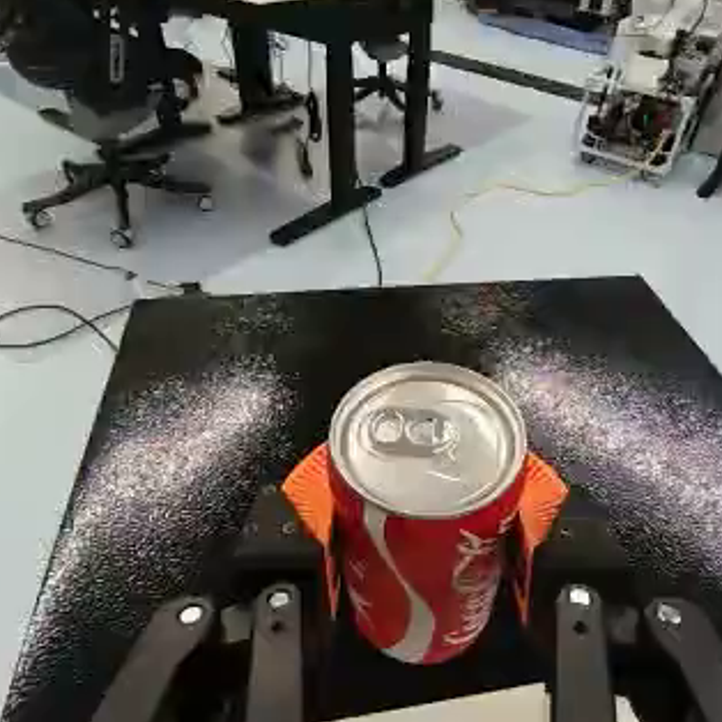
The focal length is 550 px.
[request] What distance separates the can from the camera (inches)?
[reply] Approx. 6.0 inches.
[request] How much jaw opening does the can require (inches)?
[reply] Approx. 1.9 inches.
